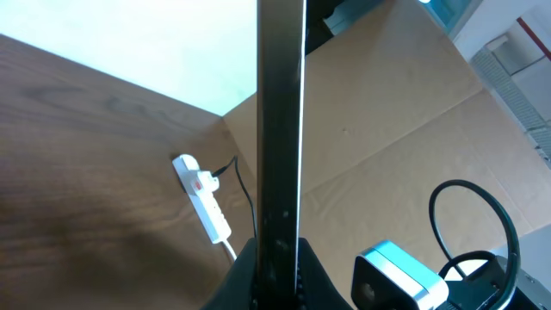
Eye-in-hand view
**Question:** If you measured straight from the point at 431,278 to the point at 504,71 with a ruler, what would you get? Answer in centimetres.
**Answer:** Estimated: 371.2 cm.

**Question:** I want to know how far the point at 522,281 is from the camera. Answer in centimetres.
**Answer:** Close to 19.8 cm.

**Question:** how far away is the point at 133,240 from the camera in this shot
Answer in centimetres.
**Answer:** About 41.6 cm.

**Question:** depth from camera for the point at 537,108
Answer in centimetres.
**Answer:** The camera is 269.5 cm from the point at 537,108.

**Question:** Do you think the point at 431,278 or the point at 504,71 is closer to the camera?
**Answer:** It's the point at 431,278.

